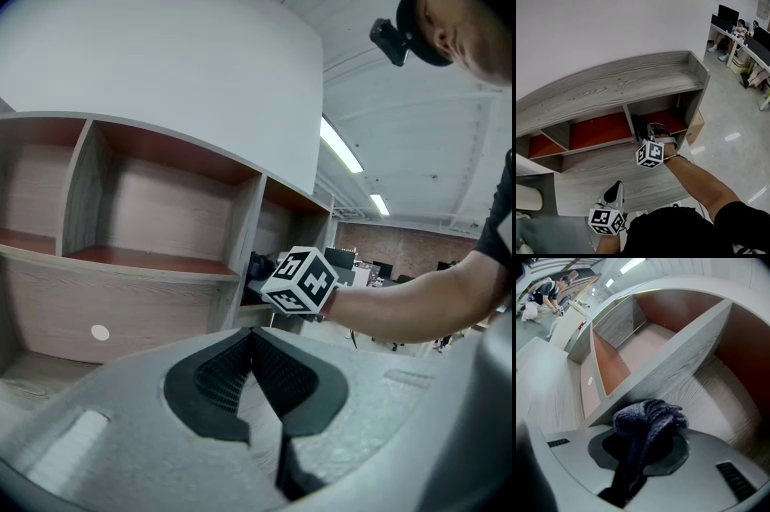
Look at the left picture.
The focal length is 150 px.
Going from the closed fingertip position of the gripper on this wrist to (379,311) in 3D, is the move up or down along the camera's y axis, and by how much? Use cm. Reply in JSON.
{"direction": "down", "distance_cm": 3.3}

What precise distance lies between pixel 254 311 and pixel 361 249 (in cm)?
522.2

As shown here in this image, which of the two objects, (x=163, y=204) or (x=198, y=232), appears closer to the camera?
(x=163, y=204)

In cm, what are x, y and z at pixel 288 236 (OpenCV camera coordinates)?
(11.5, -6.9, 52.6)

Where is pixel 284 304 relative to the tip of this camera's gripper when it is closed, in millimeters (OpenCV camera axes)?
(35, 20, 106)

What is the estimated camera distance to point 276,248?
50.7cm

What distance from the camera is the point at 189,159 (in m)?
0.25

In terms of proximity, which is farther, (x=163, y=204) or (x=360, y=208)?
(x=360, y=208)

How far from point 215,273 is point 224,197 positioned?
8.35 inches

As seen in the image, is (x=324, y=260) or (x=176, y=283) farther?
(x=176, y=283)

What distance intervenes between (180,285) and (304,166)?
0.59 m

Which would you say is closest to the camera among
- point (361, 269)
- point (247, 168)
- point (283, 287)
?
point (283, 287)

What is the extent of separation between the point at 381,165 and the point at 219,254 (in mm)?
3188

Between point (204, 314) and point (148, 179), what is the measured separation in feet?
1.23

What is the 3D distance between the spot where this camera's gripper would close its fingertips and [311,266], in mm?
107

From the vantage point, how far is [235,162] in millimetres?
244

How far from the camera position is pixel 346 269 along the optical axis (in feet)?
7.14

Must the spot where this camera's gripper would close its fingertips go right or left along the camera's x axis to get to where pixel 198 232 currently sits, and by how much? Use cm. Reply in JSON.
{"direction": "left", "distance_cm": 14.8}

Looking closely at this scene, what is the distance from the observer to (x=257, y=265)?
304 millimetres

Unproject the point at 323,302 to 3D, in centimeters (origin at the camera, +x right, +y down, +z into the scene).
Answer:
(9.3, 6.4, 19.4)

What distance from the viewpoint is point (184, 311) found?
0.37 meters

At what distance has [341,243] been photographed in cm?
494.6

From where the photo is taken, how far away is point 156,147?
8.07 inches

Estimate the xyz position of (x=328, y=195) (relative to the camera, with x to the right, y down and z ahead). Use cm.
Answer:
(22.5, -18.8, 42.5)

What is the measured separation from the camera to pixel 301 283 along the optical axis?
18.0cm

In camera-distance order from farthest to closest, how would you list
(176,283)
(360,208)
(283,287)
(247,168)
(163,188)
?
(360,208)
(176,283)
(163,188)
(247,168)
(283,287)

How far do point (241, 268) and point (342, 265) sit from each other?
96.67 inches
